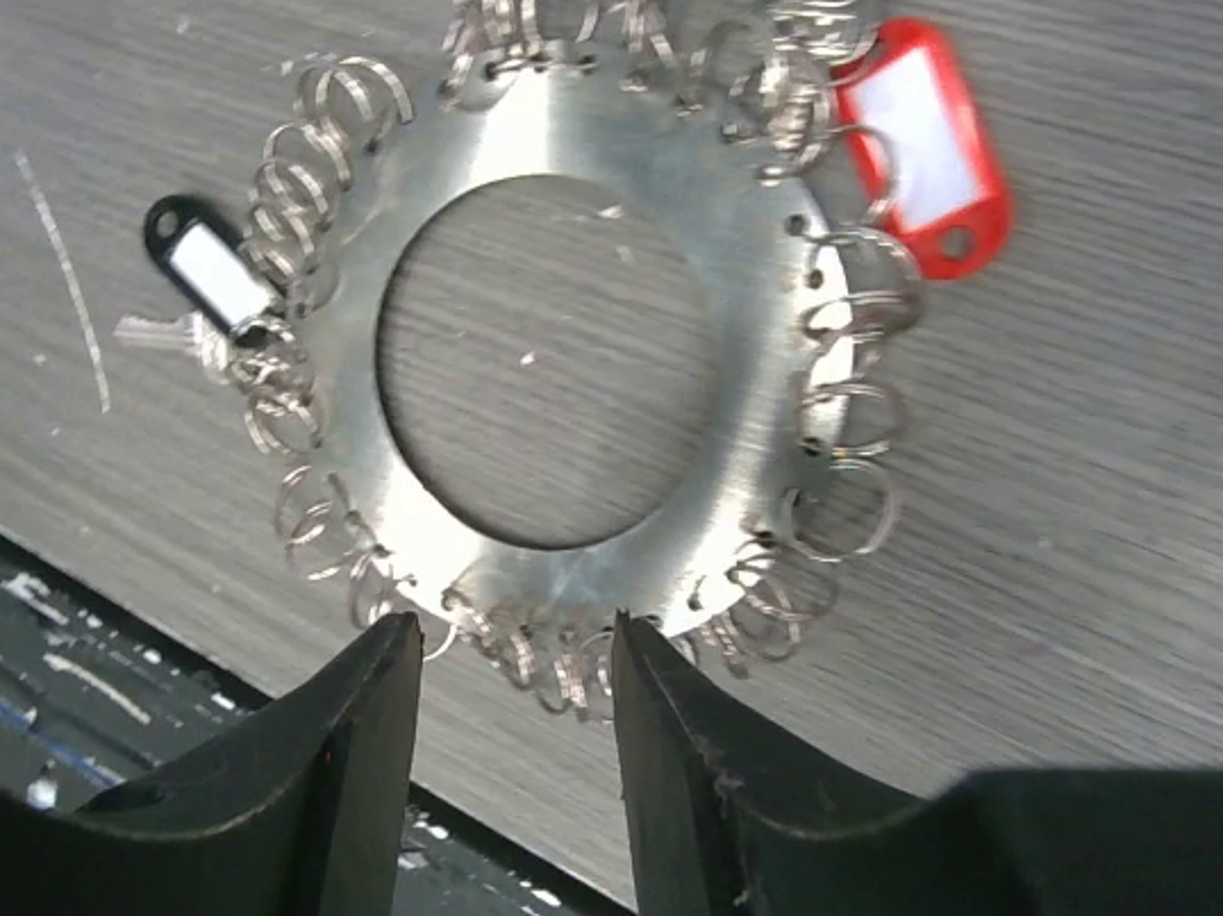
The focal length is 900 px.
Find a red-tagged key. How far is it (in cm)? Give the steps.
Position in the image: (905, 89)
Edge pixels: (878, 35), (973, 271)
Apparent size = sqrt((973 - 878)**2 + (271 - 35)**2) = 254 px
Real size ~ 4.7 cm
Distance = focal length * real size / apparent size = 900 * 4.7 / 254 = 16.7 cm
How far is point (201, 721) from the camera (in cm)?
28.9
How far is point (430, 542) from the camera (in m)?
0.23
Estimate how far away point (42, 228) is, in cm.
26.6
